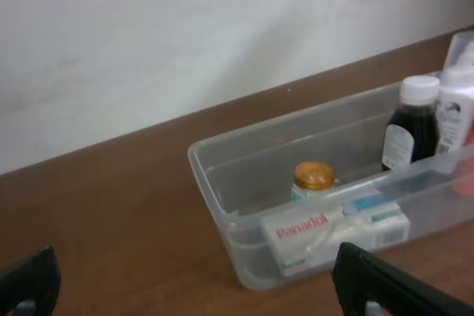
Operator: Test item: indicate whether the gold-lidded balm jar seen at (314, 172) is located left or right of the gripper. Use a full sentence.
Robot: The gold-lidded balm jar seen at (314, 172) lies to the gripper's right.
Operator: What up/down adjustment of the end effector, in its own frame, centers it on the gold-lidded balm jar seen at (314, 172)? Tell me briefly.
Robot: Go 6.9 cm down.
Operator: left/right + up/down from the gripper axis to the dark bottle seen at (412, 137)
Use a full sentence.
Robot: The gripper should go 21.9 cm to the right and 3.6 cm down.
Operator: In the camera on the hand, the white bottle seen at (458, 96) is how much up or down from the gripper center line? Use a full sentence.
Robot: The up/down move of the end effector in its own frame that lines it up with the white bottle seen at (458, 96) is 0.7 cm up.
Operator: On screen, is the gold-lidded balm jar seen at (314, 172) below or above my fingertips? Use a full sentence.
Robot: In the image, the gold-lidded balm jar seen at (314, 172) is above the fingertips.
